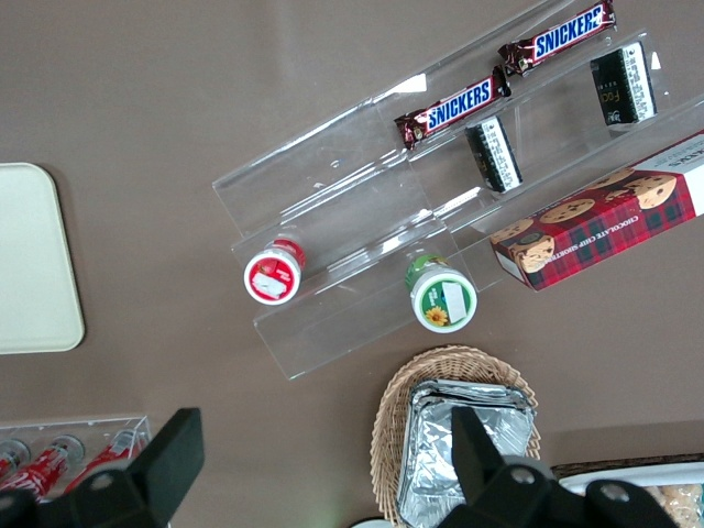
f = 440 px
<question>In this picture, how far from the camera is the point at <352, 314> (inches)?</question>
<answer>~20.6 in</answer>
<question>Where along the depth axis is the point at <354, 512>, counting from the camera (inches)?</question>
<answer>~27.2 in</answer>
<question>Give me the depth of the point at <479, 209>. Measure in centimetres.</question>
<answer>~57.6 cm</answer>
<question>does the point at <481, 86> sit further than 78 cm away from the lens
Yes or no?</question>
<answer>no</answer>
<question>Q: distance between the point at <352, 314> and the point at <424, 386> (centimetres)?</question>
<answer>~15.4 cm</answer>
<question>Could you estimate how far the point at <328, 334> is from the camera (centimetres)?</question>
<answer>~53.8 cm</answer>
